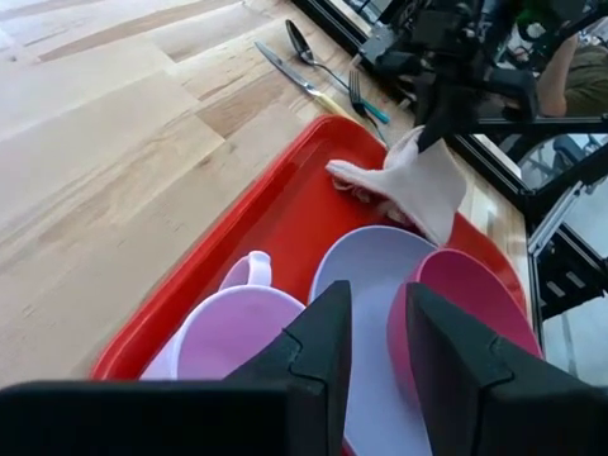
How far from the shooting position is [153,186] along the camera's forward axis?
33.5 centimetres

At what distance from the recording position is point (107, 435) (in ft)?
0.123

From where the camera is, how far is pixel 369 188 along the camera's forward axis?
44.6 cm

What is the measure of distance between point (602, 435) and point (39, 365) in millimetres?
263

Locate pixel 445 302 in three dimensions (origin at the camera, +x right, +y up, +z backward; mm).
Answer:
(31, -16, -87)

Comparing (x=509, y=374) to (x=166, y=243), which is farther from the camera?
(x=166, y=243)

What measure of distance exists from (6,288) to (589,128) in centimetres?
75.1

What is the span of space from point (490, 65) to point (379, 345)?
0.303 m

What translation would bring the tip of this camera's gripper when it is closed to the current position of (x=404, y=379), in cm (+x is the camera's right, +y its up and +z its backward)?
(5.5, -9.5, -19.5)

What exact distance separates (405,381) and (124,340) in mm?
196

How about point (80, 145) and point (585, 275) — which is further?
point (585, 275)

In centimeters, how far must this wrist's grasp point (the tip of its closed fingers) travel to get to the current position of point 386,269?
30.4

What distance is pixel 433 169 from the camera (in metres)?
0.473

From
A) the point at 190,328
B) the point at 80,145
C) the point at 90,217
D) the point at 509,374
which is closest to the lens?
the point at 509,374

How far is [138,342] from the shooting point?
0.245m

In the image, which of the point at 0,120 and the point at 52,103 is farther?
the point at 52,103

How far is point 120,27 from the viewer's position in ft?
1.374

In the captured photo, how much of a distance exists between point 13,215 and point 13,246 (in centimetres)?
2.2

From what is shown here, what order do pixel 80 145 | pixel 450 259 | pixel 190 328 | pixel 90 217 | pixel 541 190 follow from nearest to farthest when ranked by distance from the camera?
1. pixel 190 328
2. pixel 90 217
3. pixel 80 145
4. pixel 450 259
5. pixel 541 190

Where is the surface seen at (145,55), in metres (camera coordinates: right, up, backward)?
(-0.152, 0.167, -0.414)

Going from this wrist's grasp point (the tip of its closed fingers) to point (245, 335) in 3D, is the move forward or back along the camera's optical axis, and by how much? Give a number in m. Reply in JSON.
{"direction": "forward", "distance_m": 0.138}

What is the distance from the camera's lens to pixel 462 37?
0.385 meters

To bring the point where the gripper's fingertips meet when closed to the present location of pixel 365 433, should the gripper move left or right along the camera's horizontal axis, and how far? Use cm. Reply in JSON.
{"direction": "right", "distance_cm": 2.4}

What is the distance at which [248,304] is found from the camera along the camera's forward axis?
0.220 m

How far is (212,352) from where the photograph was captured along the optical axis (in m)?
0.260

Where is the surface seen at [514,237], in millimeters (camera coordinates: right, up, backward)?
(358, -16, -662)

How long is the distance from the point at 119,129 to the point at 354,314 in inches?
9.76
